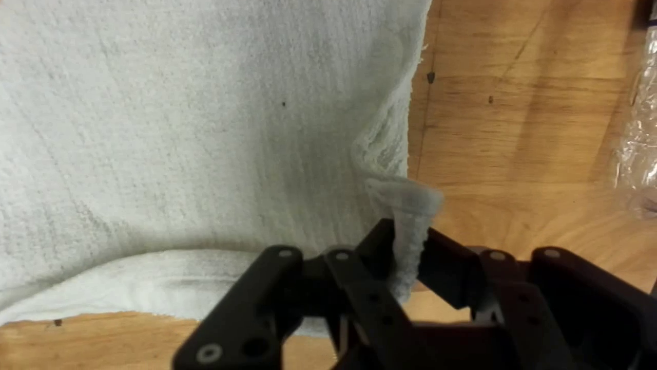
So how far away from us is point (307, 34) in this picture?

It's 18.6 cm away.

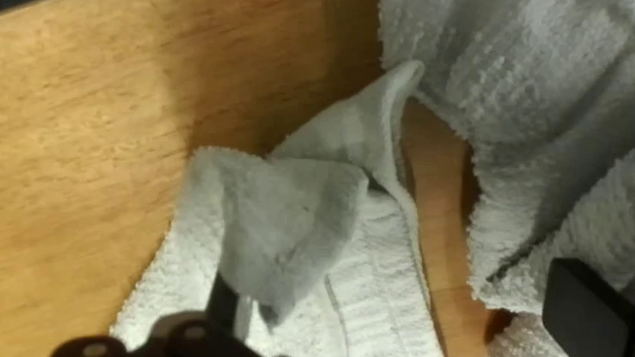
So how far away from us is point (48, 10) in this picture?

It's 16.6 cm away.

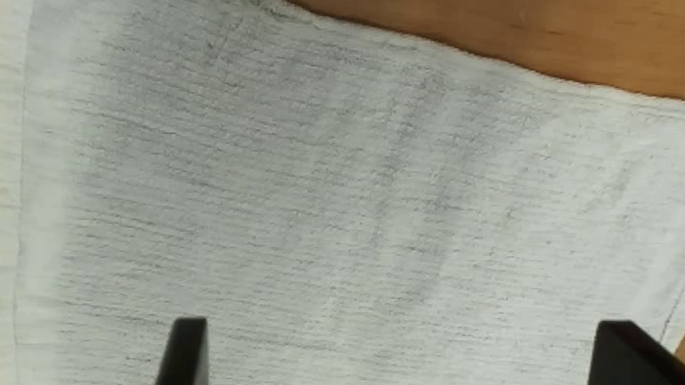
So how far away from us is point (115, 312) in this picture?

It's 36.6 cm away.

